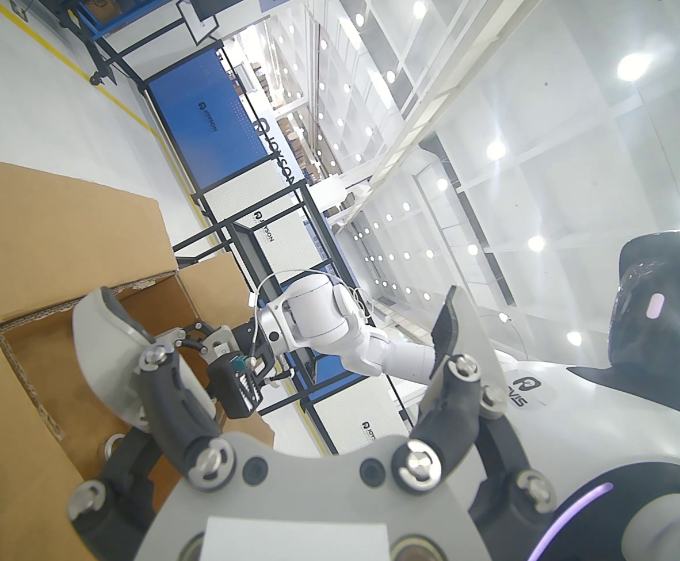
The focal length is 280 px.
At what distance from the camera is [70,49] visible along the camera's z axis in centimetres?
170.9

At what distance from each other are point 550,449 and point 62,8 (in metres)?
3.222

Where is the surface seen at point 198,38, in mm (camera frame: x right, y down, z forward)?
(-1311, -2268, 2325)

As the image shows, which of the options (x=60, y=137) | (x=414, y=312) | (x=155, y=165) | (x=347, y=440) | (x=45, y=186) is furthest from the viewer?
(x=414, y=312)

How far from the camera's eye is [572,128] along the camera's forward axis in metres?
4.467

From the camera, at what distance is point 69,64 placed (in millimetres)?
1642

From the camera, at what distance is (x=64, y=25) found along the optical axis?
1.583m

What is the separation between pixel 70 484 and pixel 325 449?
3629 millimetres

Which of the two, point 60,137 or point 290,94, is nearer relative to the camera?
point 60,137

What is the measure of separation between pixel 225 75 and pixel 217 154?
2.956 ft

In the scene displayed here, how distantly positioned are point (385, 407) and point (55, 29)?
4615mm

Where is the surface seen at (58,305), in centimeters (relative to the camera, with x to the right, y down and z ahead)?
(-23.4, 2.1, 20.1)

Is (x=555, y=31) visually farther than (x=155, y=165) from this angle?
Yes

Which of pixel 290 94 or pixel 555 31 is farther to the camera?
pixel 290 94

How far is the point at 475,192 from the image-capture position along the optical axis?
570.2cm

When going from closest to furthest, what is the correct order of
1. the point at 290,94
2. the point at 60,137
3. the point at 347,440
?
the point at 60,137 < the point at 347,440 < the point at 290,94

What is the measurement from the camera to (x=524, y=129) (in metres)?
4.878

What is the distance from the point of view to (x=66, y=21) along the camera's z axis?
1.561 m

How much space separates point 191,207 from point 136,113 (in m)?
1.027

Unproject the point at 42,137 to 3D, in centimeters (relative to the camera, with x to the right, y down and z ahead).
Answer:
(-153.7, -74.6, 118.8)

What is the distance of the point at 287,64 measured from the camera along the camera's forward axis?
5607 millimetres

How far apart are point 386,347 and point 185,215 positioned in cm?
275.2

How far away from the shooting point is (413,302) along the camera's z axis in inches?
286.76
